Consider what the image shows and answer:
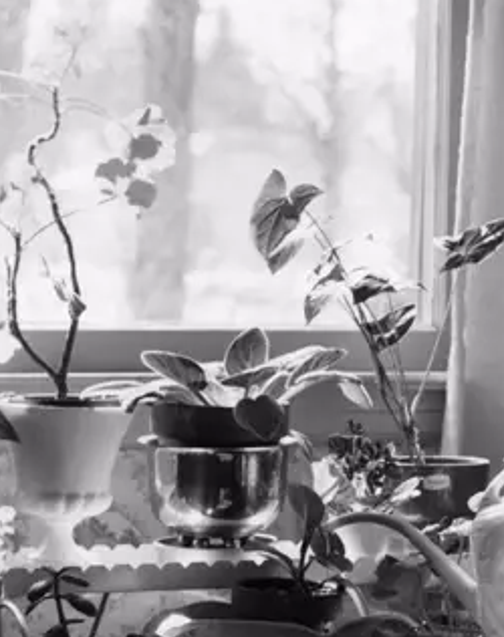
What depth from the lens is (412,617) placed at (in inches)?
76.0

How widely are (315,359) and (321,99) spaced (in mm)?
621

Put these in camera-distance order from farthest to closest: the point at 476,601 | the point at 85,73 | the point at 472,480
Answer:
the point at 85,73 > the point at 472,480 > the point at 476,601

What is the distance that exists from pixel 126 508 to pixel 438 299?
557mm

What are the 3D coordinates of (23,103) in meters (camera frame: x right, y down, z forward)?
(-0.31, -0.29, 2.34)

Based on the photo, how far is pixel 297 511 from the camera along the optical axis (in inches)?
71.7

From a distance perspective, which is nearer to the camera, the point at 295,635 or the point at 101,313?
the point at 295,635

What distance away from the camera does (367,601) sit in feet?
6.65

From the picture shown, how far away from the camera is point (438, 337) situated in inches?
90.6

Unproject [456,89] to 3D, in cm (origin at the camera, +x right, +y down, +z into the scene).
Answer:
(30, -33, 246)

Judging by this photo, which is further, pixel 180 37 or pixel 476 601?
pixel 180 37

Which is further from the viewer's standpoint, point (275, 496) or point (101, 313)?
point (101, 313)

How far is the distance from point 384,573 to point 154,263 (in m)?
0.69

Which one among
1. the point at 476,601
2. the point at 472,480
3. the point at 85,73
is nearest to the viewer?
the point at 476,601

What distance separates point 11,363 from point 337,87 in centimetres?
63

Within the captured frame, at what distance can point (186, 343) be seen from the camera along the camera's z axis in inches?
92.2

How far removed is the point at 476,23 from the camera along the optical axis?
231 cm

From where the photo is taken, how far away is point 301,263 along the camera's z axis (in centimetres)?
245

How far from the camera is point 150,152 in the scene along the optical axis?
198 centimetres

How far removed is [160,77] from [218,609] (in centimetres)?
82

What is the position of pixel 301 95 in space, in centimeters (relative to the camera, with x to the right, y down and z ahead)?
(7, -32, 247)

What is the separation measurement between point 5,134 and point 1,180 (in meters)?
0.07

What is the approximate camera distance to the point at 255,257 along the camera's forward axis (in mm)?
2431
